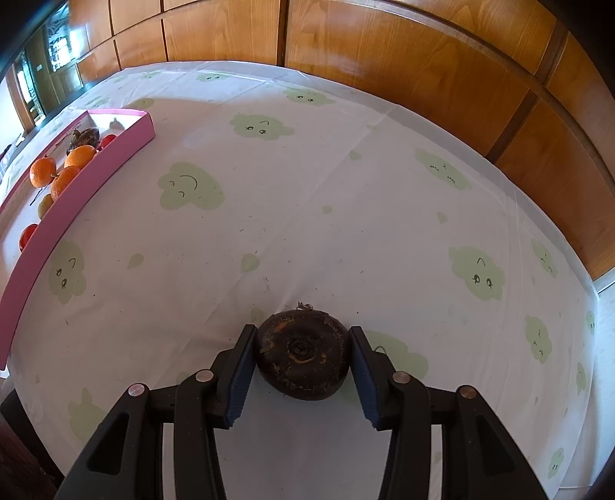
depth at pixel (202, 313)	120 millimeters
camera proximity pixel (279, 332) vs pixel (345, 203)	Pixel (279, 332)
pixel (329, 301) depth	131 millimeters
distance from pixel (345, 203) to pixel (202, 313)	120 millimeters
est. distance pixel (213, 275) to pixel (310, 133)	160 millimeters
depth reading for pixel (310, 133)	198 millimeters
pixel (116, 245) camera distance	130 millimeters
